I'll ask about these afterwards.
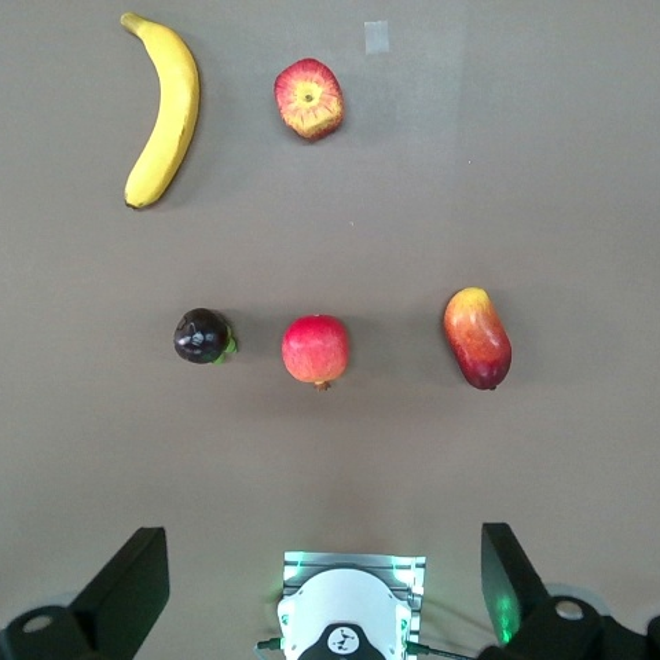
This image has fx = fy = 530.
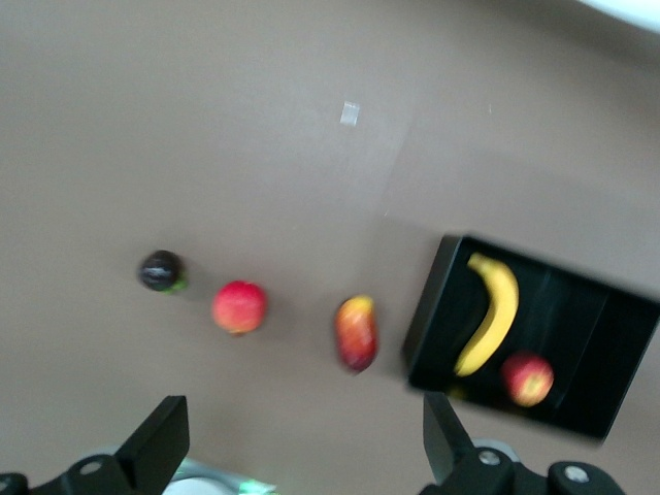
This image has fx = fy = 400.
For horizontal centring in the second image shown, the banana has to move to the left.
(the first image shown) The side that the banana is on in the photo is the left.
